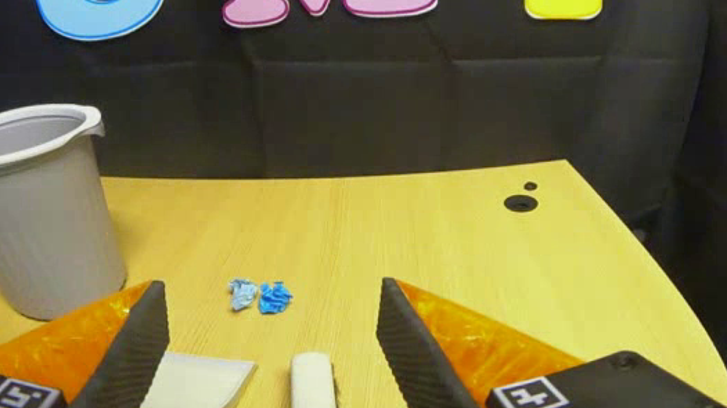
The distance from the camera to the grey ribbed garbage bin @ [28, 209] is 13.5 inches.
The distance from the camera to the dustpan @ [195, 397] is 14.5 inches.
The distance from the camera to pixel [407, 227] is 25.7 inches.
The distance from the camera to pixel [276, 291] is 20.0 inches.
